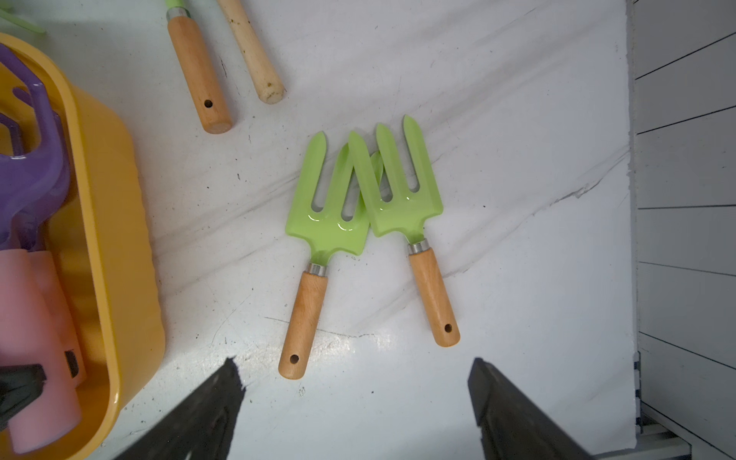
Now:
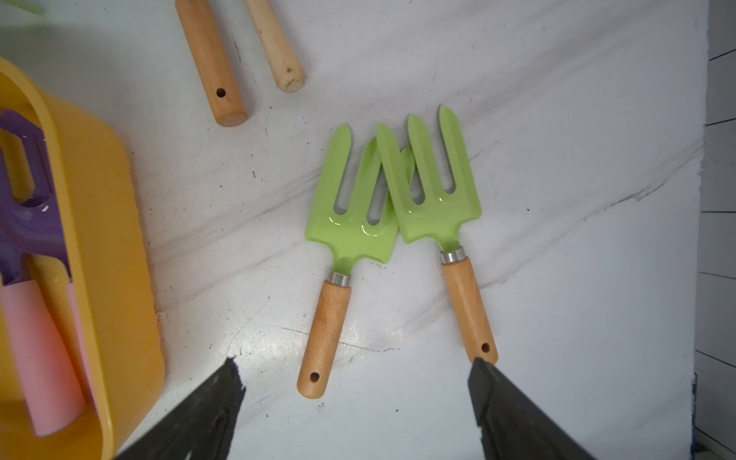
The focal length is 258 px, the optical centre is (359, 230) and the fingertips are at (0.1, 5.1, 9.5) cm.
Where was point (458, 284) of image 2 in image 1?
[422, 272]
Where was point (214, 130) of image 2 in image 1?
[201, 137]
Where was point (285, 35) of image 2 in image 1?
[266, 54]
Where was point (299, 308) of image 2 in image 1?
[280, 299]
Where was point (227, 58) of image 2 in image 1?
[214, 73]
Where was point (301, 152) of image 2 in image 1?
[281, 157]
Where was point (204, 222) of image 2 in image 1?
[192, 220]
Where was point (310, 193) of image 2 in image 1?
[290, 192]
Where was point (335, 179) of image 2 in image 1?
[313, 181]
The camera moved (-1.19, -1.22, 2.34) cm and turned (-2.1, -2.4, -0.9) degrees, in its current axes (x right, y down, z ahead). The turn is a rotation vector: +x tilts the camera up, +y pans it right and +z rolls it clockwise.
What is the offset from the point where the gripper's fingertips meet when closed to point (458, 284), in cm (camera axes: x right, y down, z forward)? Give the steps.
Match in image 1: (422, 272)
Lens distortion: small
Corrected for the turn = (422, 272) rotated by (2.1, 2.4, 0.9) degrees = (433, 264)
Shift in x = 433 - 458 = -25 px
Pixels from centre = 433 - 359 = 74 px
Depth = (focal length · move right - pixels from centre · move ahead) / shift = (258 · (-1.19) - 74 · 2.34) / (-25) = (-307.02 - 173.16) / (-25) = -480.18 / (-25) = 19.2 cm
Right of the camera ≈ 7.3 cm
Down from the camera ≈ 3.8 cm
Offset = (right, down, depth) - fingertips = (7.3, 3.8, 19.2) - (0.1, 5.1, 9.5) = (7.2, -1.3, 9.7) cm
Between the fingers? no
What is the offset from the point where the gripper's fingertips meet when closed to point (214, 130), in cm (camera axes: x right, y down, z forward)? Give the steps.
Match in image 1: (201, 137)
Lens distortion: small
Corrected for the turn = (201, 137) rotated by (2.1, 2.4, 0.9) degrees = (215, 126)
Shift in y = 126 - 130 = -4 px, too small to triangulate
Estimated depth ≈ 19.5 cm
Right of the camera ≈ -11.0 cm
Down from the camera ≈ -7.1 cm
Offset = (right, down, depth) - fingertips = (-11.0, -7.1, 19.5) - (0.1, 5.1, 9.5) = (-11.1, -12.2, 10.0) cm
Between the fingers? no
